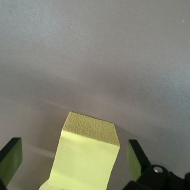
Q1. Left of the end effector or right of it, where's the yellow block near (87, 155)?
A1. Right

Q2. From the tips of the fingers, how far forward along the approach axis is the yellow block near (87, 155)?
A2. About 12 mm

